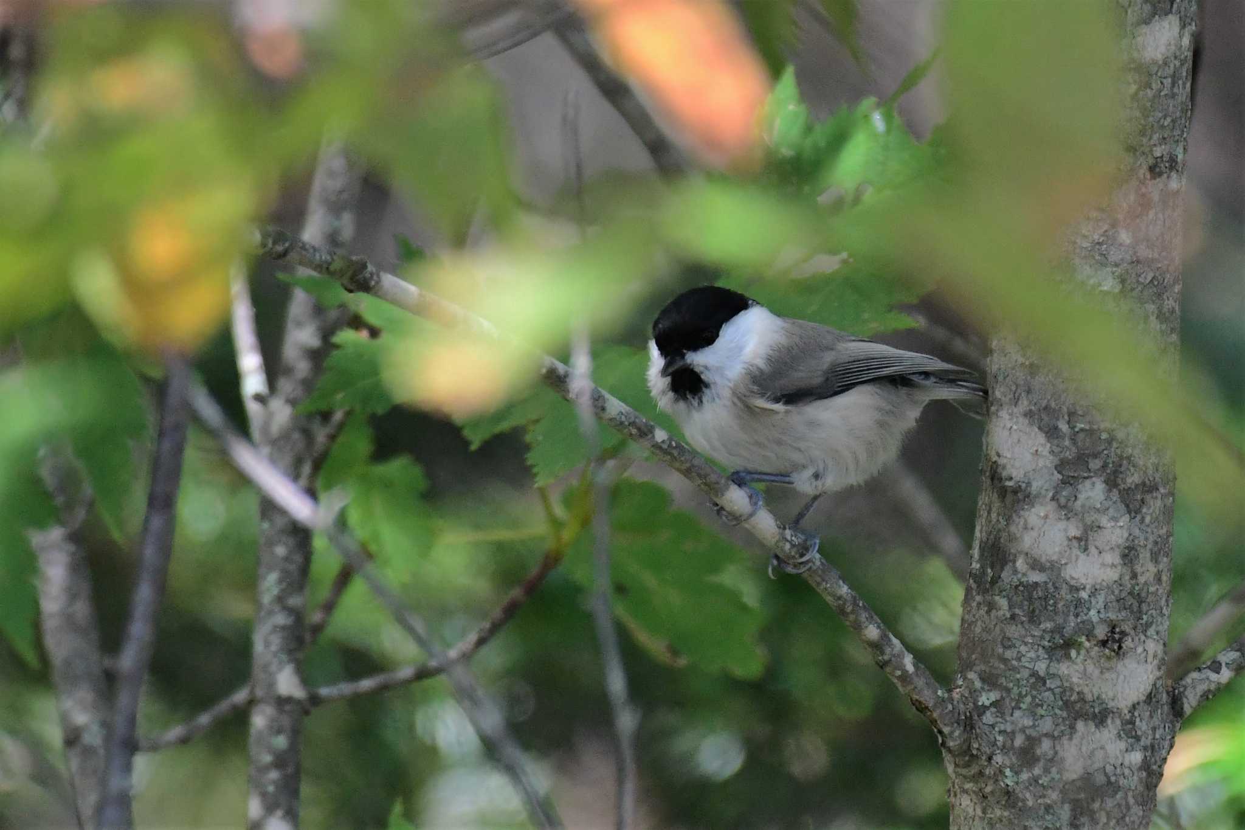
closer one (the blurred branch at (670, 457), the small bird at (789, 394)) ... The blurred branch
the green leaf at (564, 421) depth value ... 50.0 cm
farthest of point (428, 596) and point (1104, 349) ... Point (428, 596)
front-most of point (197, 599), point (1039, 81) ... Point (1039, 81)
